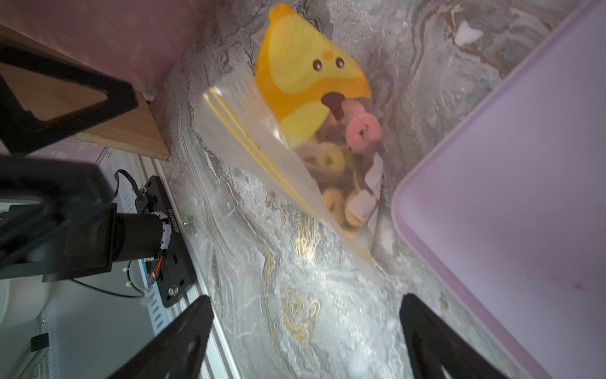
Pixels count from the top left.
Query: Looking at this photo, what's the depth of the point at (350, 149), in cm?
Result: 17.1 cm
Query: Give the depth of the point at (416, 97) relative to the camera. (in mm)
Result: 199 mm
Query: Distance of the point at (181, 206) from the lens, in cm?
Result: 34.3 cm
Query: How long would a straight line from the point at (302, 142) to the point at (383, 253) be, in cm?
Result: 11.9 cm
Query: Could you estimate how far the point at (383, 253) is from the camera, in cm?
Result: 19.4 cm
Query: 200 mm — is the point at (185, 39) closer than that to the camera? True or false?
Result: false
